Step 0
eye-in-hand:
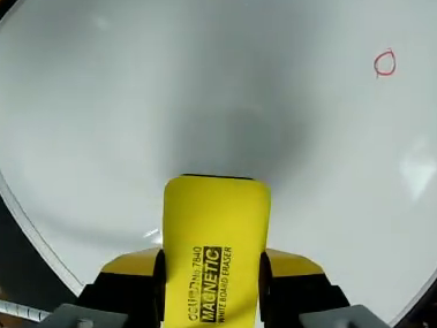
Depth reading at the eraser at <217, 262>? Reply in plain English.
The eraser at <217, 262> lies at roughly 9.6cm from the camera.

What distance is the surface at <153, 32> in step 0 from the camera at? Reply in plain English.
The photo places the surface at <153, 32> in step 0 at a depth of 16.5cm.

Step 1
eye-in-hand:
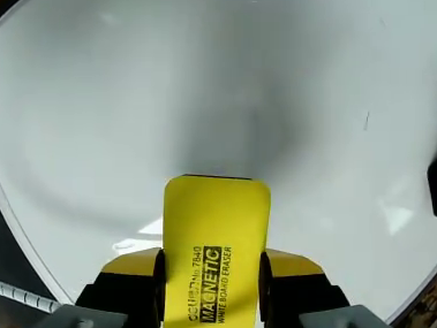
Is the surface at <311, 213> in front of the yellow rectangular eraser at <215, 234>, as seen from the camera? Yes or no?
No

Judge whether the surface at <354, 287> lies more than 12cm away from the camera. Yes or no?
Yes

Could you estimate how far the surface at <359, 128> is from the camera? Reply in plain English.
The depth of the surface at <359, 128> is 19.5cm.

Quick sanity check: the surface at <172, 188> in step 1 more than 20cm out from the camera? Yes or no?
No

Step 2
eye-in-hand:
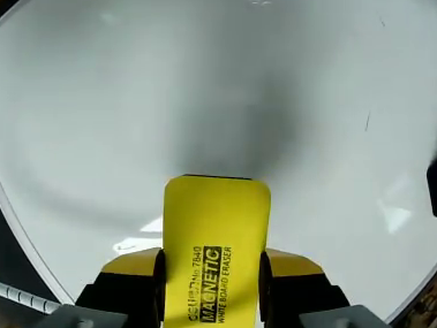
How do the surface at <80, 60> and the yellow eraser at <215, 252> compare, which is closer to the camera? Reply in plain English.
Between the surface at <80, 60> and the yellow eraser at <215, 252>, the one more in the foreground is the yellow eraser at <215, 252>.

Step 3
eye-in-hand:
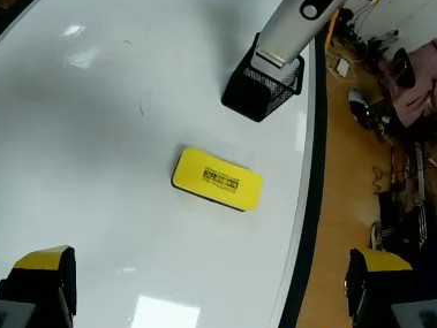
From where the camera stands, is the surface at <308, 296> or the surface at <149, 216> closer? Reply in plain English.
Comparing the surface at <308, 296> and the surface at <149, 216>, the smaller distance from the camera belongs to the surface at <149, 216>.

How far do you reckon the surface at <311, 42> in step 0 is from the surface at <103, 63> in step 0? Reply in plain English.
Going straight from the surface at <311, 42> in step 0 to the surface at <103, 63> in step 0 covers 17.0cm.

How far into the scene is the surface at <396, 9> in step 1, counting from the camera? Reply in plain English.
The surface at <396, 9> in step 1 appears at a camera distance of 19.6cm.

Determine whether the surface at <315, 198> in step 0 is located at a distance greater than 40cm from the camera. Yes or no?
No

